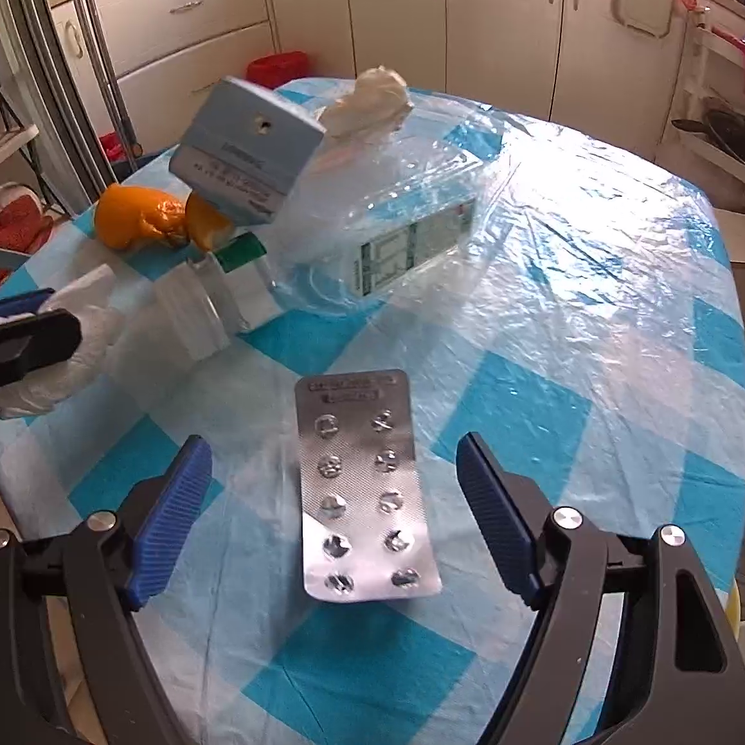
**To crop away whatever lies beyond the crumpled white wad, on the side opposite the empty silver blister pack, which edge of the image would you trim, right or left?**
Left

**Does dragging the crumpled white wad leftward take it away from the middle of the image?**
Yes

